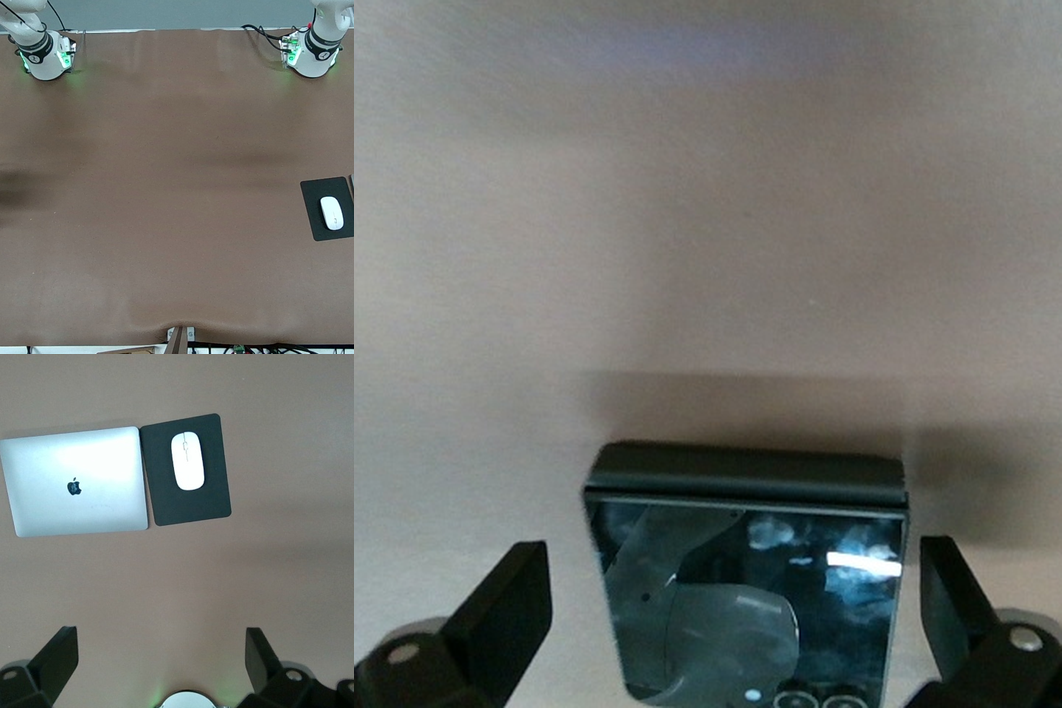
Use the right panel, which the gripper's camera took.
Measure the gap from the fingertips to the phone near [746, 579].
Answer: approx 0.8in
